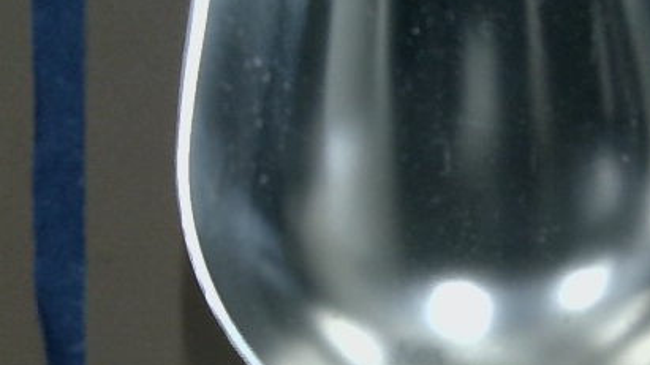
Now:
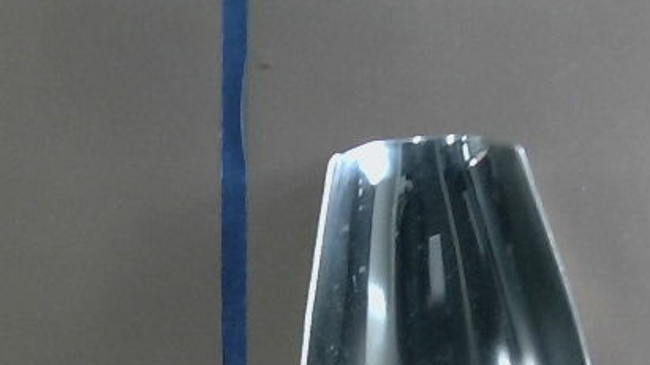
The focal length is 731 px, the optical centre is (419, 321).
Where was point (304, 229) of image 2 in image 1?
out of view
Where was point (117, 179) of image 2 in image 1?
out of view
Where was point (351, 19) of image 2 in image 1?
out of view
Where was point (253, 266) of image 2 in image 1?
out of view
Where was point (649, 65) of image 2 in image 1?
out of view
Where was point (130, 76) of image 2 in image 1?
out of view
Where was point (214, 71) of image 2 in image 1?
out of view
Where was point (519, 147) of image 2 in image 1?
out of view
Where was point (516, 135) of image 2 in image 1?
out of view
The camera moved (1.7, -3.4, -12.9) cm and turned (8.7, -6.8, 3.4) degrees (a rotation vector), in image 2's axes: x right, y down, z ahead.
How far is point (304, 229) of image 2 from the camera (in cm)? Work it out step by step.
Match in image 1: out of view, so can't triangulate
Estimated depth ≈ 28.4 cm
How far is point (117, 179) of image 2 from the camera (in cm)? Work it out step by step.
Match in image 1: out of view, so can't triangulate
Estimated depth ≈ 28.3 cm
